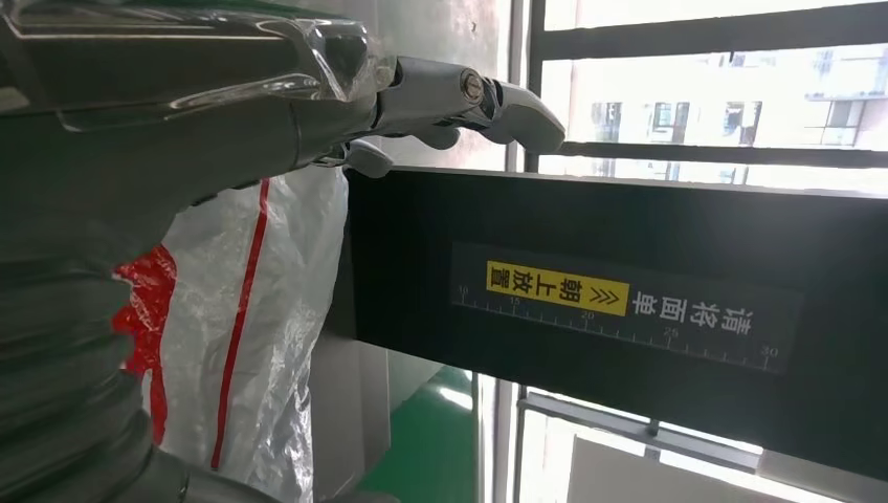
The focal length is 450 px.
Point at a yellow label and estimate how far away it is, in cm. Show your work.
Location: (593, 293)
Edge pixels: (487, 274), (627, 300)
Apparent span = √((627 - 487)² + (300 - 274)²) = 142 px
True span ≈ 9.5 cm
Distance from the camera = focal length × true span / apparent span = 450 × 9.5 / 142 = 30.1 cm
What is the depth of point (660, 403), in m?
0.285
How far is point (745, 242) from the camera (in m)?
0.247
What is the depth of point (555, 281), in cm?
30.3
